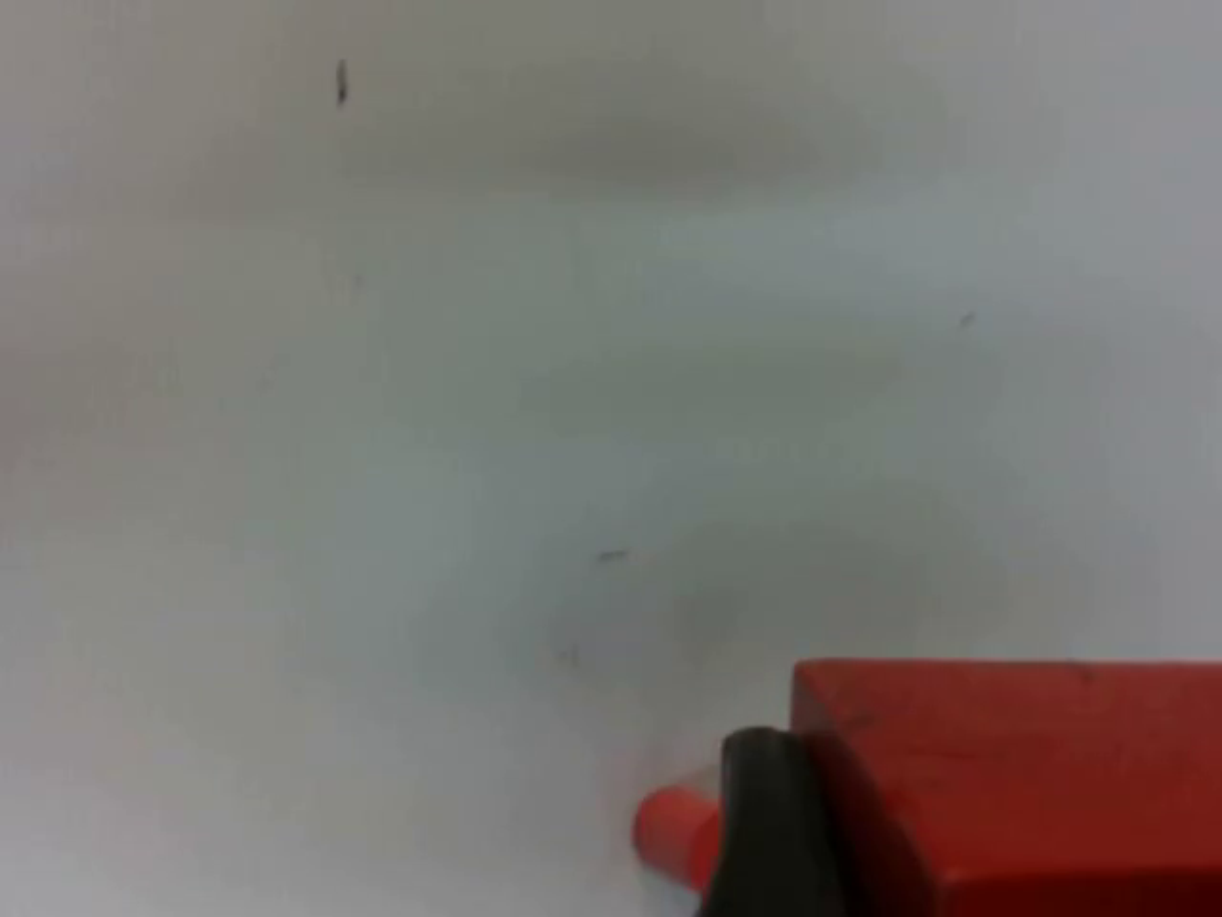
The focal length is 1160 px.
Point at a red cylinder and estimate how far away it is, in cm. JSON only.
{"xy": [676, 830], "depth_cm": 36.9}
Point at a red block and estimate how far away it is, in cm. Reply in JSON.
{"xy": [999, 788], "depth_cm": 9.3}
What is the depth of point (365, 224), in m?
0.400
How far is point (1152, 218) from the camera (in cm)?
49.6
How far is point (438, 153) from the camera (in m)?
0.410
